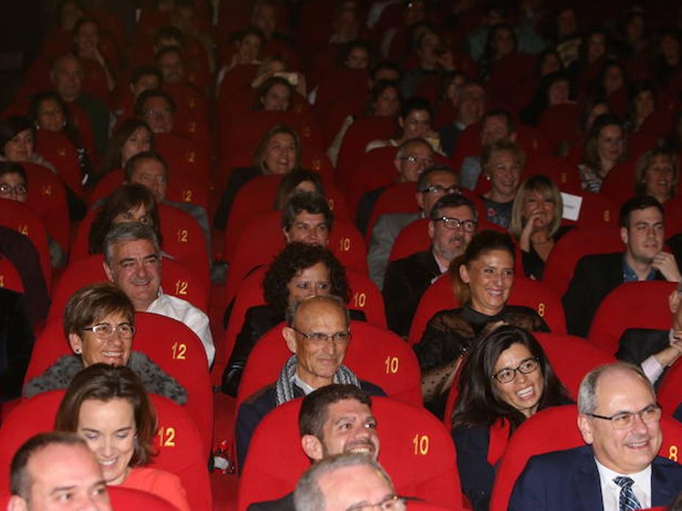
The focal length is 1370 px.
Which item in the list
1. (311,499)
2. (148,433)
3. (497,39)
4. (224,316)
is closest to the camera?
(311,499)

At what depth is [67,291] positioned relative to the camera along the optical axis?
552cm

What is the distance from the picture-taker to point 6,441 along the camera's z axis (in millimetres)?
3962

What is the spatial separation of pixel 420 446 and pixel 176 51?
639 centimetres

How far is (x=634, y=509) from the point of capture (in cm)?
388

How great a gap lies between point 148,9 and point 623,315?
7685 mm

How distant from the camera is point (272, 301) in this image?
5.29m

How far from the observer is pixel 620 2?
46.5ft

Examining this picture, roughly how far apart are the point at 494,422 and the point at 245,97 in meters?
5.79

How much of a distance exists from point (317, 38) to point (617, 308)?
7.56 meters

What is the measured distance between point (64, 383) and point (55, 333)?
29 cm

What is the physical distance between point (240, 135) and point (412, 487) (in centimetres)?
499

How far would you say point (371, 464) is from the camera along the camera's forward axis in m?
3.23

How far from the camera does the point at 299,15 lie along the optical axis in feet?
43.5

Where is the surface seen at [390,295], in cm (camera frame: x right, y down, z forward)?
(22, 18, 612)

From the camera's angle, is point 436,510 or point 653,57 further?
point 653,57

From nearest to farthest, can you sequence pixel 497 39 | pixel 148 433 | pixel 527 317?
pixel 148 433 → pixel 527 317 → pixel 497 39

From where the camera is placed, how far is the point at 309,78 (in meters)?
11.5

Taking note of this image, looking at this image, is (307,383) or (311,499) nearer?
(311,499)

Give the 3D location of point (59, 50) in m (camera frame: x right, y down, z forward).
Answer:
(-2.17, -1.59, 10.60)

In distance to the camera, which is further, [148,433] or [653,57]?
[653,57]

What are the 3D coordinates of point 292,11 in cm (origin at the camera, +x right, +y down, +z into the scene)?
(-48, -242, 1363)

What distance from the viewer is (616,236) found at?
6.47 meters
